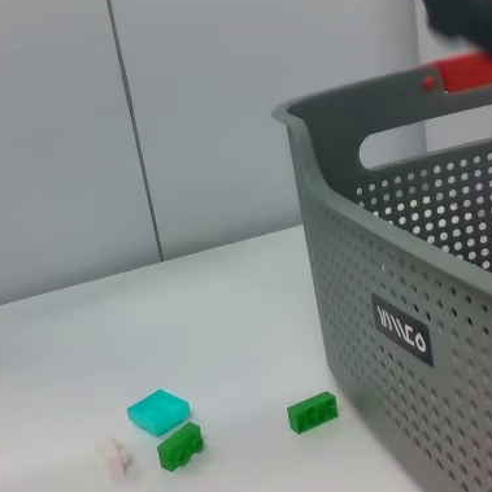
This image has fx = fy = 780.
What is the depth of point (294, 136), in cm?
47.8
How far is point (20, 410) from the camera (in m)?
0.619
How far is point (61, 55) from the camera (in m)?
0.793
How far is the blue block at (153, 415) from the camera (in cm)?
55.7
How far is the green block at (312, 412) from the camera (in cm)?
54.1
